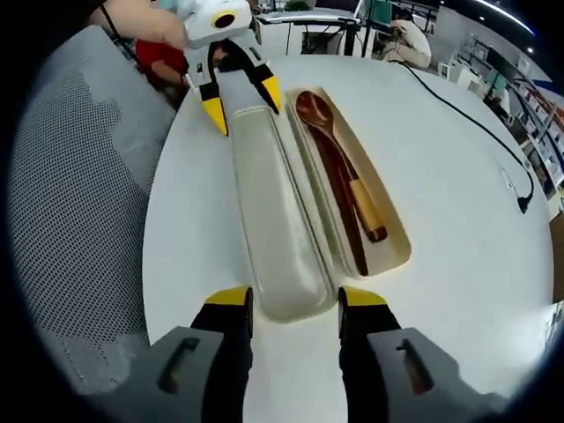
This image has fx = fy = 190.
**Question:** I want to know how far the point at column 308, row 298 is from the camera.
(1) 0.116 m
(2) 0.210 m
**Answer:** (1)

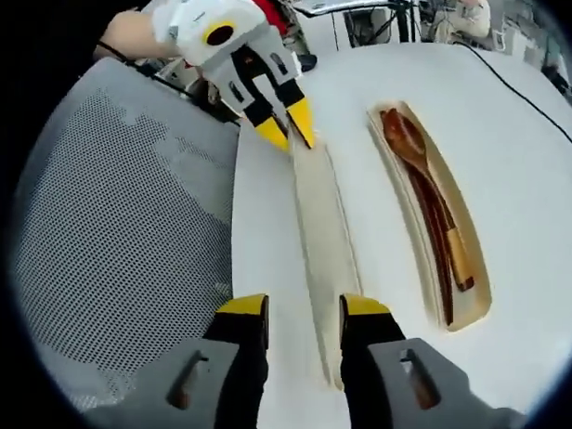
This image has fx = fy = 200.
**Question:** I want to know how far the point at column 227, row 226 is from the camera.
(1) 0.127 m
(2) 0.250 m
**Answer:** (2)

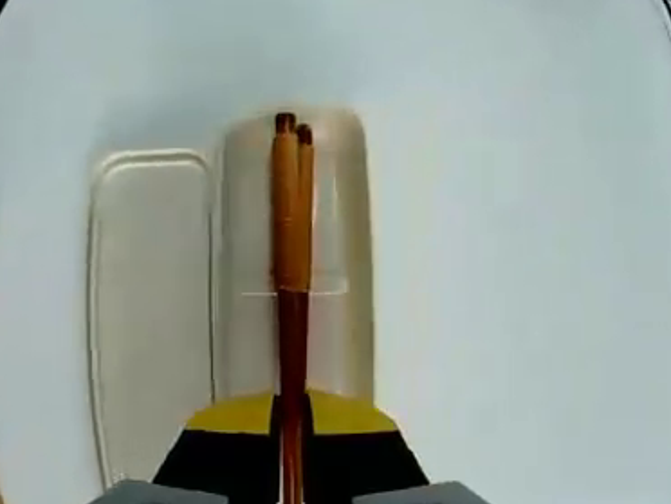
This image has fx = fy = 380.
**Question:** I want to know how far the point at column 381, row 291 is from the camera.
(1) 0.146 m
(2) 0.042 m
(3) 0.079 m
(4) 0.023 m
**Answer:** (1)

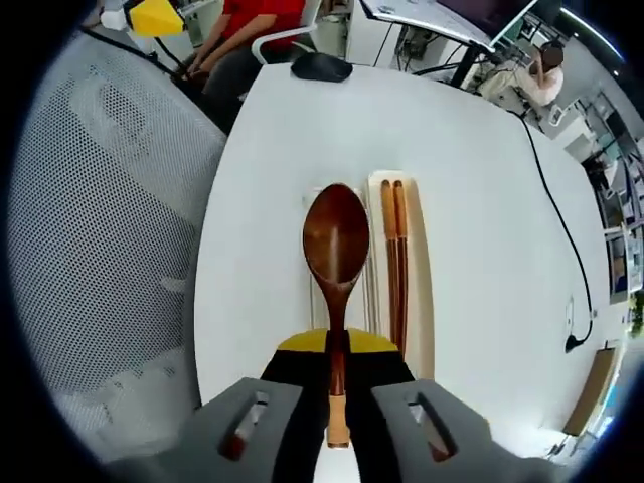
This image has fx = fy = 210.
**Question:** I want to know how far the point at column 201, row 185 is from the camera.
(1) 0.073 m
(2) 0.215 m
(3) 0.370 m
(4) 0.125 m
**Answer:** (2)

